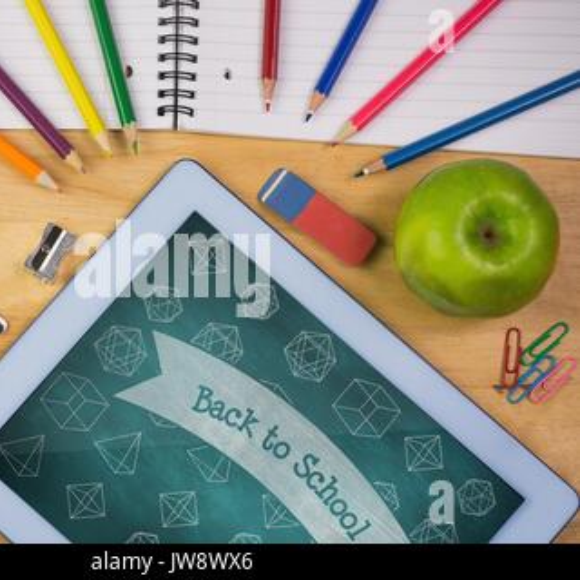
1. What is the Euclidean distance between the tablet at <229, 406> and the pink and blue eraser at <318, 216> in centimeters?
9.5
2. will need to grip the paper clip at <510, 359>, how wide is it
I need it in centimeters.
0.7
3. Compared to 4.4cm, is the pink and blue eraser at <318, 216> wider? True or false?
false
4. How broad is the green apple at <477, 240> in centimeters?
6.9
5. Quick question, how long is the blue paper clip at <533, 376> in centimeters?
2.9
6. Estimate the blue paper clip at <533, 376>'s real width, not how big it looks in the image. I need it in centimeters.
0.8
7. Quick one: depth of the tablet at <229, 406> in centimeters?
57.4
